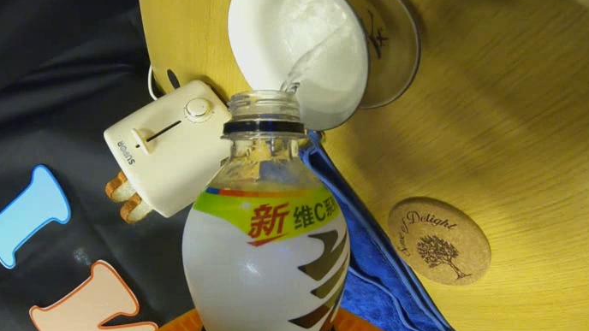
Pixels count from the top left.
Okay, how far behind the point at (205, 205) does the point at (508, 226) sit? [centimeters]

6.3 centimetres

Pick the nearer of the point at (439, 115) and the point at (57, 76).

the point at (439, 115)

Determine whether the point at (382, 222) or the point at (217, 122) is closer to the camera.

the point at (382, 222)

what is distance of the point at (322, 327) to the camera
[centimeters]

8.5 centimetres

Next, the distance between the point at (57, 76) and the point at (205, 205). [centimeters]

94.7 centimetres

